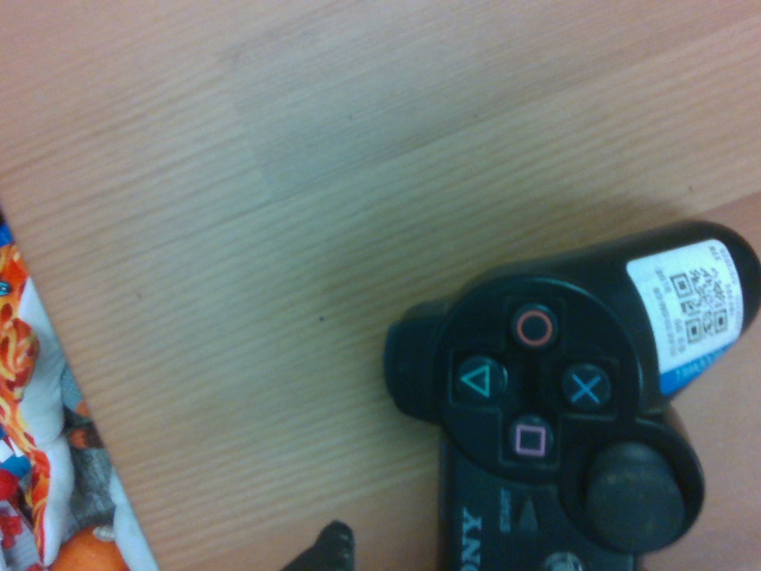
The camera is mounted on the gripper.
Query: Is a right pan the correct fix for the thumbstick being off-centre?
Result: yes
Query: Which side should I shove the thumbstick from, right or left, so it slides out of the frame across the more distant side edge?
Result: right
